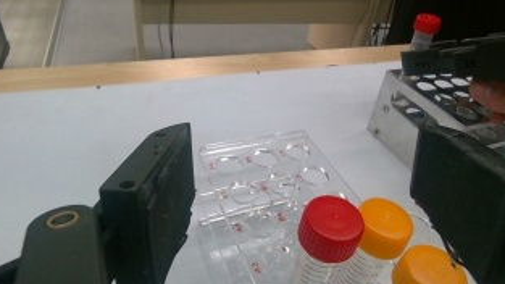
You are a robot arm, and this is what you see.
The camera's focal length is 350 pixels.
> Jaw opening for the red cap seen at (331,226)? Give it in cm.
2.0 cm
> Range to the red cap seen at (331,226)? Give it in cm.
11.3 cm
